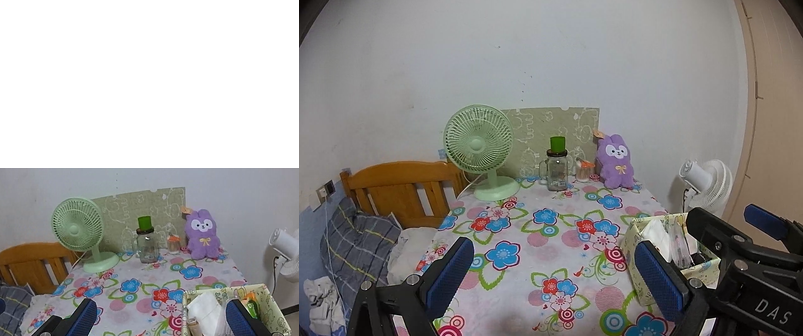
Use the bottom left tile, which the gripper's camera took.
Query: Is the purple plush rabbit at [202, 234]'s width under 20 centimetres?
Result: yep
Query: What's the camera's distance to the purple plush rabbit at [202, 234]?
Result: Somewhere near 67.1 centimetres.
